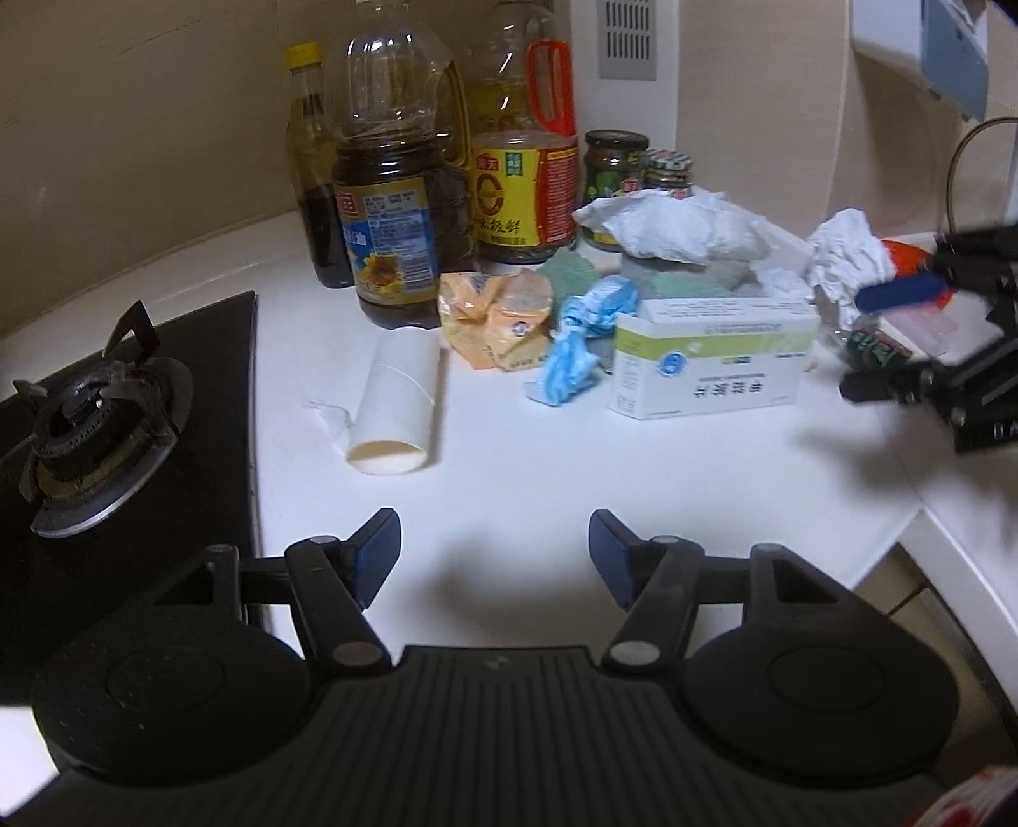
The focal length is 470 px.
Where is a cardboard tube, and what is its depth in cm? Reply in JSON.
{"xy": [398, 408], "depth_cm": 26.3}
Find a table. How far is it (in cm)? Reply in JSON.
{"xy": [509, 471], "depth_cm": 26.1}
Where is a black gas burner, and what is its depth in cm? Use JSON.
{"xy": [96, 414], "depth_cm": 25.0}
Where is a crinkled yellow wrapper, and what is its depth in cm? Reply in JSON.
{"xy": [497, 319], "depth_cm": 31.3}
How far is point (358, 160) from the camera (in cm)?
28.5
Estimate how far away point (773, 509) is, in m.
0.226
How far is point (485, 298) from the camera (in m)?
0.313
